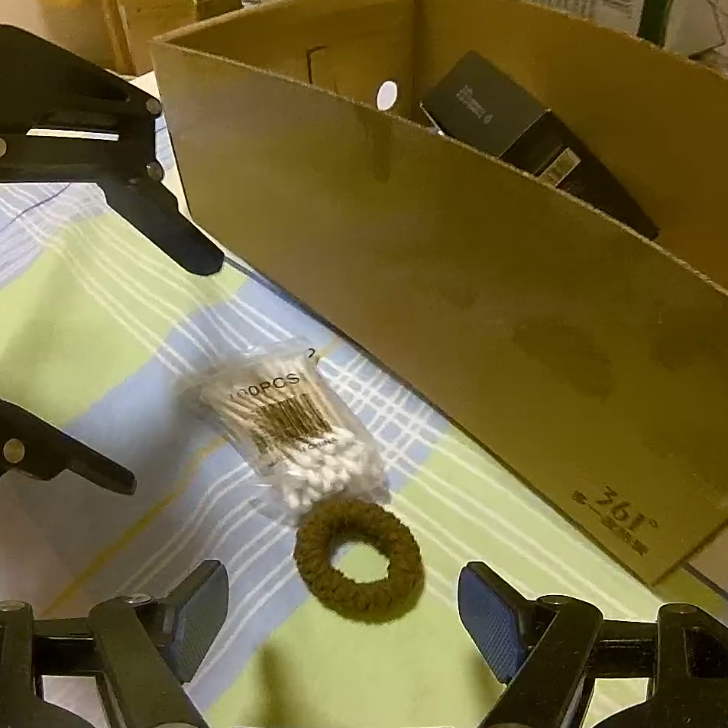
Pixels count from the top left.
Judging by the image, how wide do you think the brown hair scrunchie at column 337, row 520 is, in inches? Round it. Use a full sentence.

Side to side, the width of the brown hair scrunchie at column 337, row 520 is about 2 inches.

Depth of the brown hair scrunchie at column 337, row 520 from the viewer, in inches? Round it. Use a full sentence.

The brown hair scrunchie at column 337, row 520 appears at a camera distance of 9 inches.

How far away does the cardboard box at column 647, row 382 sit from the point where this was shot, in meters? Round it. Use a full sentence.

In camera coordinates, the cardboard box at column 647, row 382 has a depth of 0.15 meters.

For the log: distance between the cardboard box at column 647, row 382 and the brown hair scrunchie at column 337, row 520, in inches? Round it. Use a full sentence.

distance from the cardboard box at column 647, row 382 to the brown hair scrunchie at column 337, row 520 is roughly 5 inches

